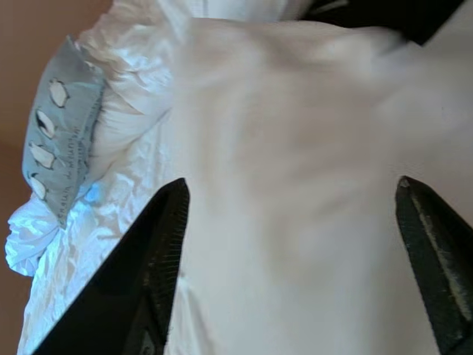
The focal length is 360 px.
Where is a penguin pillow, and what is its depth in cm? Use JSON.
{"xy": [68, 98], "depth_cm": 108.0}
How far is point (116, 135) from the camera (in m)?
1.14
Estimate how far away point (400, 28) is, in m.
0.47
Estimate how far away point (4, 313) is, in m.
2.13
